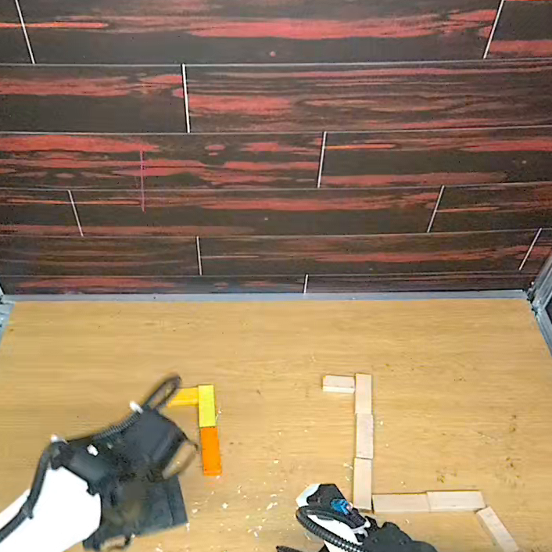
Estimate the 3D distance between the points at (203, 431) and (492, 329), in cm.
63.6
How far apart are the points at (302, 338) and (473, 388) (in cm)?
33.5
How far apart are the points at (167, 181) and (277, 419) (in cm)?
47.1
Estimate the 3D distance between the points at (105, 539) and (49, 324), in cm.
58.9
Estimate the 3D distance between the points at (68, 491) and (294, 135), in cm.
68.4
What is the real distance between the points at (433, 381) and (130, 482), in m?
0.709
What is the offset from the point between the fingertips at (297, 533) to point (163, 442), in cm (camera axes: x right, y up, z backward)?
-16.1, 13.2, 9.0
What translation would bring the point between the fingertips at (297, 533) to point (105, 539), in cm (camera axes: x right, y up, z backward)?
-24.4, -0.1, 2.0
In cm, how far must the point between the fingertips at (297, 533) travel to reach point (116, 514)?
26.7
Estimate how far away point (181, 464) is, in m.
0.689
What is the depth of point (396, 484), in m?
0.953
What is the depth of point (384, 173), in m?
0.993
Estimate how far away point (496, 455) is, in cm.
98.1
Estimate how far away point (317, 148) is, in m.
0.967
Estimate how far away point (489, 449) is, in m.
0.994
